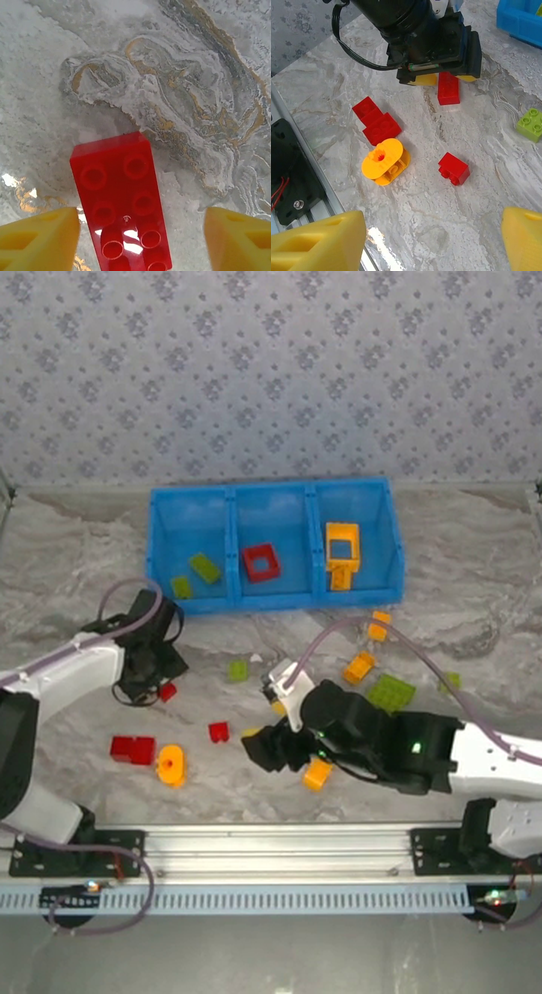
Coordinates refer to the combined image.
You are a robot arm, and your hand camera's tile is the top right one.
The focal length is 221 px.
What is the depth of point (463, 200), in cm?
26.9
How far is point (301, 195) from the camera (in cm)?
31.5
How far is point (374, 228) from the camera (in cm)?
27.8
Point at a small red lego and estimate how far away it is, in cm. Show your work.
Position in the image: (453, 168)
Opposite edges: (440, 159), (466, 179)
Size in the image = √((466 − 440)² + (179 − 159)²) = 33 px
Physical size ≈ 4.1 cm
Distance = focal length × physical size / size in the image = 221 × 4.1 / 33 = 27.5 cm
